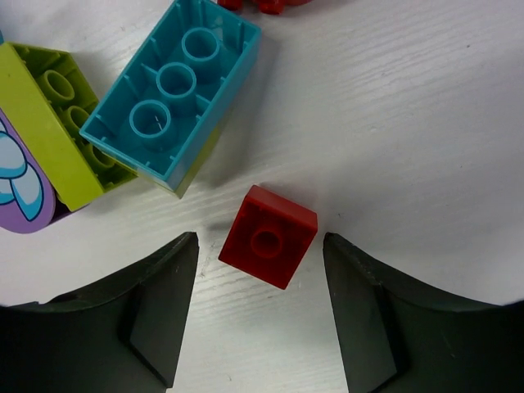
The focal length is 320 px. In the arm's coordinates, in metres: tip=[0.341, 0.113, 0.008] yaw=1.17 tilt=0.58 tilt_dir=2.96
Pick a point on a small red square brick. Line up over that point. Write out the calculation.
Small red square brick: at (273, 231)
Spot straight below the gripper: (259, 240)
Gap right in the image: about 0.009 m
Gap up in the image: about 0.012 m
Image right, in the arm's axes = (cos(yaw), sin(yaw)) = (cos(1.17), sin(1.17)) = (0.390, 0.921)
Image up, in the arm's axes = (-sin(yaw), cos(yaw)) = (-0.921, 0.390)
Move = gap right * image right + gap up * image up = 0.009 * (0.390, 0.921) + 0.012 * (-0.921, 0.390) = (-0.008, 0.013) m
New position = tip + move = (0.341, 0.113) + (-0.008, 0.013) = (0.333, 0.126) m
Distance to move = sqrt((-0.008)^2 + 0.013^2) = 0.015 m
Lined up before moving (within 0.02 m)? 0.015 < 0.02, so yes
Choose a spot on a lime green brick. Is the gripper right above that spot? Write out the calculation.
Lime green brick: at (47, 100)
Spot straight below the gripper: (259, 240)
Gap right in the image: about -0.075 m
Gap up in the image: about 0.064 m
Image right, in the arm's axes = (cos(yaw), sin(yaw)) = (cos(1.17), sin(1.17)) = (0.390, 0.921)
Image up, in the arm's axes = (-sin(yaw), cos(yaw)) = (-0.921, 0.390)
Move = gap right * image right + gap up * image up = -0.075 * (0.390, 0.921) + 0.064 * (-0.921, 0.390) = (-0.088, -0.044) m
New position = tip + move = (0.341, 0.113) + (-0.088, -0.044) = (0.253, 0.069) m
Distance to move = sqrt((-0.088)^2 + (-0.044)^2) = 0.098 m
Lined up (within 0.02 m)? 0.098 >= 0.02, so no
